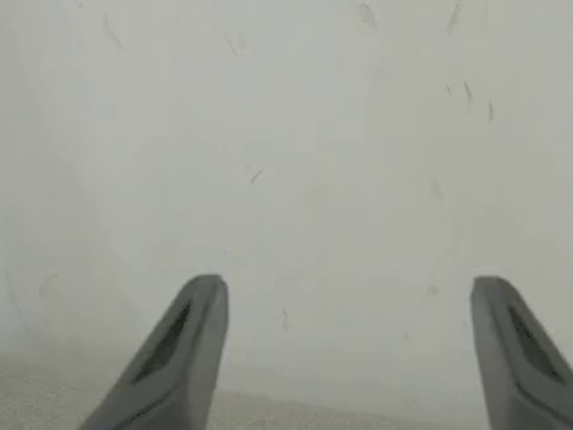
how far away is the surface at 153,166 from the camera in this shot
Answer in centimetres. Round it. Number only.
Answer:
55
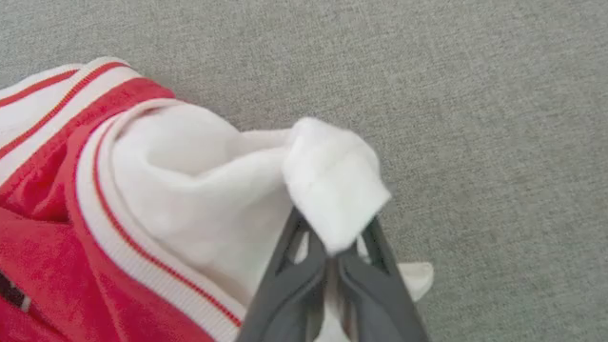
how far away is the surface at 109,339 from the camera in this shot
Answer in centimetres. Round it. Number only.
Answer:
13
